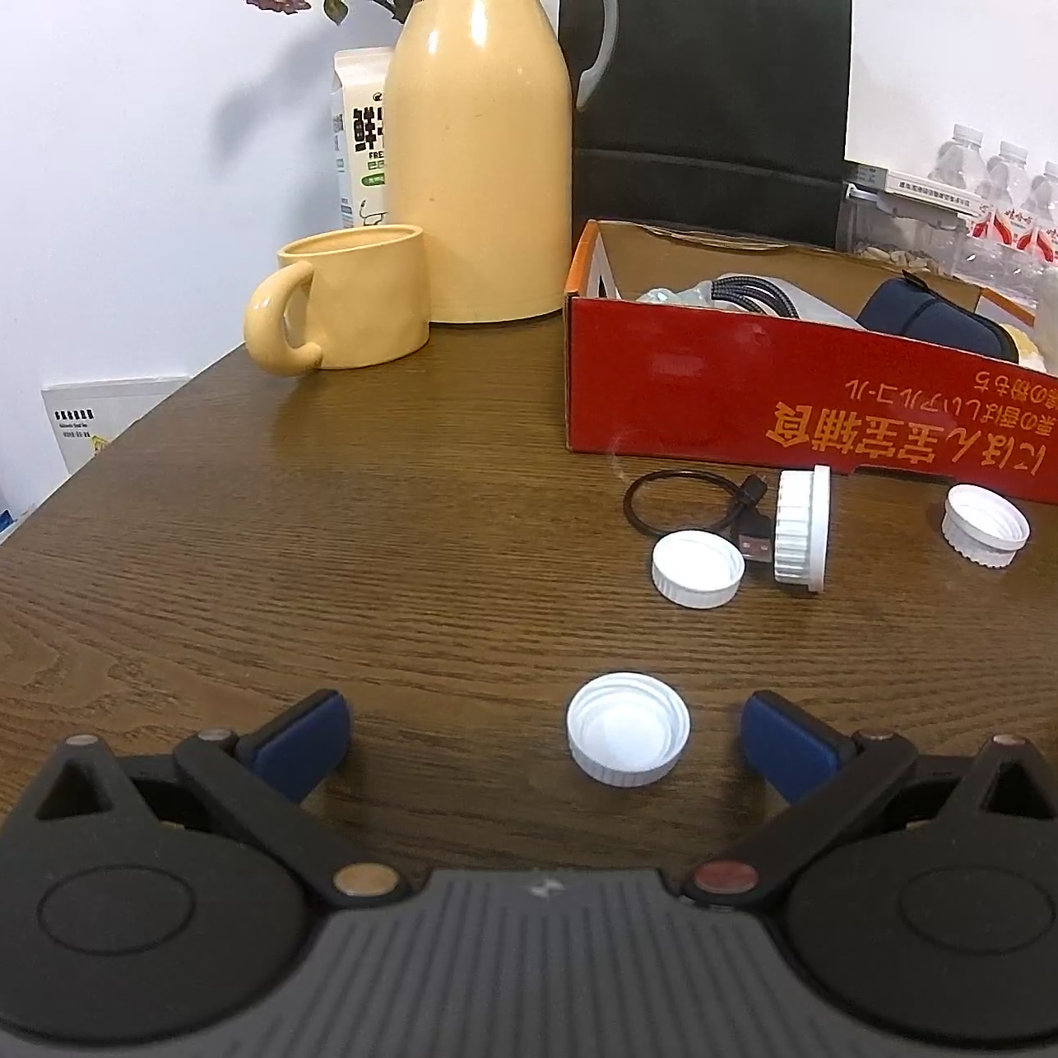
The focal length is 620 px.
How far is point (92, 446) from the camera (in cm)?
89.4
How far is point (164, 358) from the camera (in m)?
0.775
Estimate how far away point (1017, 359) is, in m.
0.213
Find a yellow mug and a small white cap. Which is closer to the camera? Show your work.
Yellow mug: pixel (348, 291), depth ~ 32.6 cm
Small white cap: pixel (627, 726), depth ~ 14.6 cm
Comparison: 14.6 < 32.6
Answer: small white cap
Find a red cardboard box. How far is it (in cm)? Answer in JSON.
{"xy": [659, 380], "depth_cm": 24.0}
